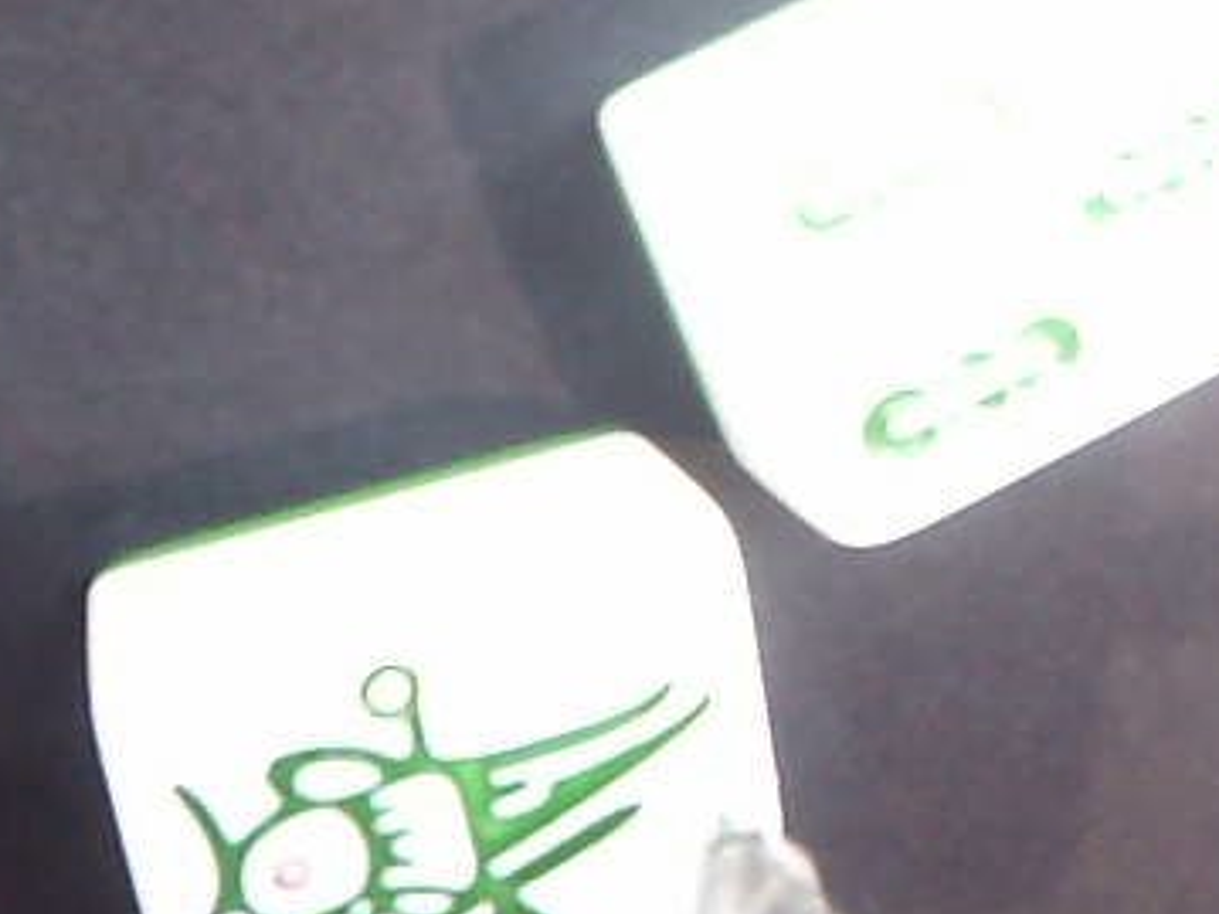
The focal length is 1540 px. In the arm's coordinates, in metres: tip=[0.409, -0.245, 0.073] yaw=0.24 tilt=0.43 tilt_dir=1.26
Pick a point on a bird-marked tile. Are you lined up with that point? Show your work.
Bird-marked tile: at (432, 783)
Going straight down, the gripper lands at: (264, 819)
Error right in the image ≈ 0.011 m
Error up in the image ≈ 0.002 m
Image right, in the arm's axes = (cos(yaw), sin(yaw)) = (cos(0.24), sin(0.24)) = (0.971, 0.238)
Image up, in the arm's axes = (-sin(yaw), cos(yaw)) = (-0.238, 0.971)
Move = error right × image right + error up × image up = 0.011 × (0.971, 0.238) + 0.002 × (-0.238, 0.971) = (0.010, 0.005) m
New position = tip + move = (0.409, -0.245) + (0.010, 0.005) = (0.419, -0.240) m
Distance to move = √(0.010² + 0.005²) = 0.011 m
Lined up (within 0.02 m)? 0.011 < 0.02, so yes
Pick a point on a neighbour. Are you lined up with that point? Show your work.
Neighbour: at (989, 188)
Going straight down, the gripper lands at: (264, 819)
Error right in the image ≈ 0.047 m
Error up in the image ≈ 0.042 m
Image right, in the arm's axes = (cos(yaw), sin(yaw)) = (cos(0.24), sin(0.24)) = (0.971, 0.238)
Image up, in the arm's axes = (-sin(yaw), cos(yaw)) = (-0.238, 0.971)
Move = error right × image right + error up × image up = 0.047 × (0.971, 0.238) + 0.042 × (-0.238, 0.971) = (0.036, 0.052) m
New position = tip + move = (0.409, -0.245) + (0.036, 0.052) = (0.445, -0.193) m
Distance to move = √(0.036² + 0.052²) = 0.063 m
Lined up (within 0.02 m)? 0.063 ≥ 0.02, so no
